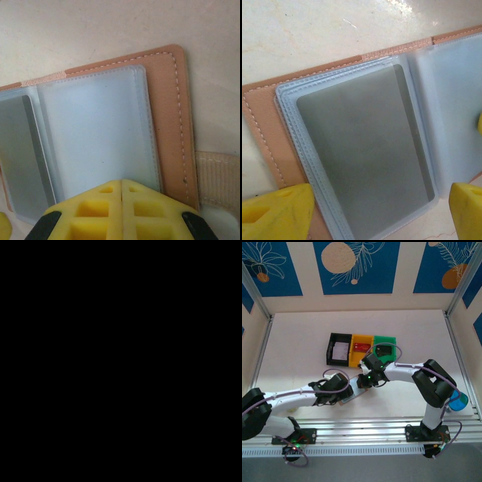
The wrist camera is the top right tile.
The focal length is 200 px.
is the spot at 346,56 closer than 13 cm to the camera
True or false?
true
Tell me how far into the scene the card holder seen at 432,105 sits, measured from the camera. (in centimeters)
10.8 cm
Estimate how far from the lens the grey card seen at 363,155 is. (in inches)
4.0 in
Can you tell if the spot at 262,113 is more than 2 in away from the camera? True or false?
true
